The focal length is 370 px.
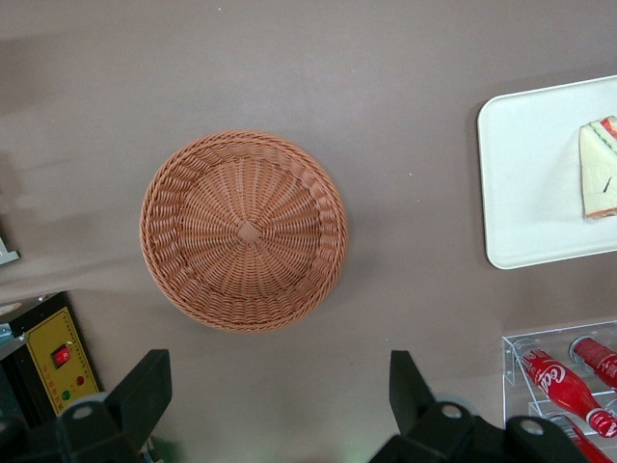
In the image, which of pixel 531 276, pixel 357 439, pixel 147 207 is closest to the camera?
pixel 147 207

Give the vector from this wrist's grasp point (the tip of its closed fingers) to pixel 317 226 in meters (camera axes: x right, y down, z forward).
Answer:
(0.022, -0.068, 0.402)

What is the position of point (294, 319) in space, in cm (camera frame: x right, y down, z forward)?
(-2.5, 12.3, 55.4)

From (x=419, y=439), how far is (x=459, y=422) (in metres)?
0.01

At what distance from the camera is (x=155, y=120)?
54.2cm

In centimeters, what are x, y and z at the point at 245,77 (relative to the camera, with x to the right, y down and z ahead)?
(-9.4, -22.6, 53.1)

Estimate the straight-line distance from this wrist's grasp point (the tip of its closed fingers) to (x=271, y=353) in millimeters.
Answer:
491

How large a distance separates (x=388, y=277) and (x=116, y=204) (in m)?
0.44

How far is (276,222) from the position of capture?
56.3cm

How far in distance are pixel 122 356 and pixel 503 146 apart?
0.70 metres

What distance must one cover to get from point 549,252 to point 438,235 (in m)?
0.18

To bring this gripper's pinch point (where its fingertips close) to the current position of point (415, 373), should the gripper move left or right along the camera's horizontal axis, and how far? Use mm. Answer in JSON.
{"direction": "right", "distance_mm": 47}

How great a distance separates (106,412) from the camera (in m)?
0.10

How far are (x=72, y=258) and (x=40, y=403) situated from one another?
0.21 metres

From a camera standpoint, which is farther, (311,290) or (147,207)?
(311,290)

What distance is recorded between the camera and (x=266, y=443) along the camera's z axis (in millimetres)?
671

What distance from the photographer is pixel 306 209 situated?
1.839ft

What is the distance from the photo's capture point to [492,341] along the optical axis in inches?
24.94

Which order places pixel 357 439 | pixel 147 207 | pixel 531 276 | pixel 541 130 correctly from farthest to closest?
1. pixel 357 439
2. pixel 531 276
3. pixel 541 130
4. pixel 147 207

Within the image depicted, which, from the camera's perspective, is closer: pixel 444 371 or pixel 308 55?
pixel 308 55

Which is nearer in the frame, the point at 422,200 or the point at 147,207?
the point at 147,207

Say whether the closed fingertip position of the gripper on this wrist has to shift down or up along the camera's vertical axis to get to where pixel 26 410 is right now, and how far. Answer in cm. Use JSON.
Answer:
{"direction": "down", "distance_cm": 17.7}

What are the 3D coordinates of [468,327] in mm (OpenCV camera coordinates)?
(264, 153, 627)

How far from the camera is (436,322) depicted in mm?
624

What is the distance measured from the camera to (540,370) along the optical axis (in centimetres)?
55.6

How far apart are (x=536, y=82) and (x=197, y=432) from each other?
0.79 m

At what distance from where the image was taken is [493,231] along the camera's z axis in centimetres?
58.7
